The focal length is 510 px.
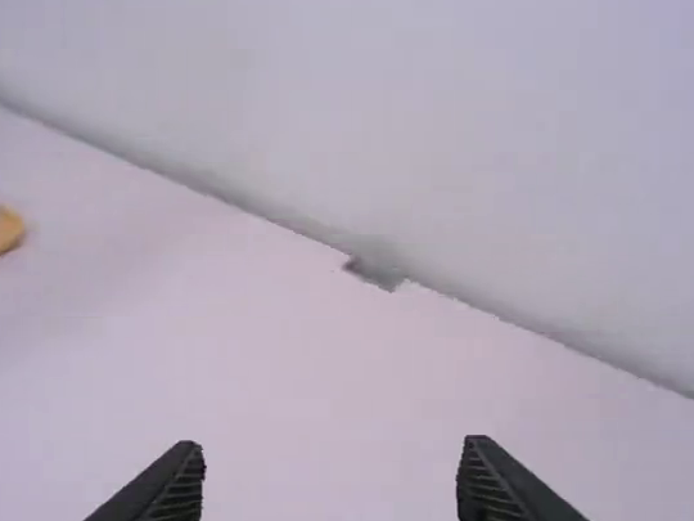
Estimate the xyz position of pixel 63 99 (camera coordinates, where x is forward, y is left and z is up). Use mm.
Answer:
(741, 421, 239)

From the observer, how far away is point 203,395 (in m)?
0.42

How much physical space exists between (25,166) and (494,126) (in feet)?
1.95

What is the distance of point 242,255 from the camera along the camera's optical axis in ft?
1.88

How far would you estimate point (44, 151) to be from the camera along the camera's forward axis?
70.0 cm

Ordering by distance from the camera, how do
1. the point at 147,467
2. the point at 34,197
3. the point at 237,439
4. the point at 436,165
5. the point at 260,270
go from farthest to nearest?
the point at 34,197 > the point at 260,270 > the point at 436,165 > the point at 237,439 > the point at 147,467

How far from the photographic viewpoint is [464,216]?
53.6 cm

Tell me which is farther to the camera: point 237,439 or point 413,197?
point 413,197

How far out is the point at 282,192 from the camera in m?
0.64

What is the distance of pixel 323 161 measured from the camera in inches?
23.02

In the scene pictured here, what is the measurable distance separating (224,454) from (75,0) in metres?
0.60

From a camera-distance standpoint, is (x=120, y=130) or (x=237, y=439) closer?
(x=237, y=439)

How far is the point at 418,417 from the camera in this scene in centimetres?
43.1

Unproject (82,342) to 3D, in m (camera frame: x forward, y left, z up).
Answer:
(0.446, 0.240, -0.075)

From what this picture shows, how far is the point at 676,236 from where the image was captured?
452mm

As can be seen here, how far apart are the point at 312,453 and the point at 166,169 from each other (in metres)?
0.49

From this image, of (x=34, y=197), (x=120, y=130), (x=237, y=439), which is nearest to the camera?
(x=237, y=439)

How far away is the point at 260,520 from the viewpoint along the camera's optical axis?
13.57 inches

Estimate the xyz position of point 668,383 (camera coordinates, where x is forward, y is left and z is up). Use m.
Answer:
(0.521, -0.333, -0.128)

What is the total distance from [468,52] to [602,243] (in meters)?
0.22

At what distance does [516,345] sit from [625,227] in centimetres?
15.1

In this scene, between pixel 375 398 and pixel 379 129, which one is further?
pixel 379 129

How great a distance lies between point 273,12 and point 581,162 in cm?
33.7
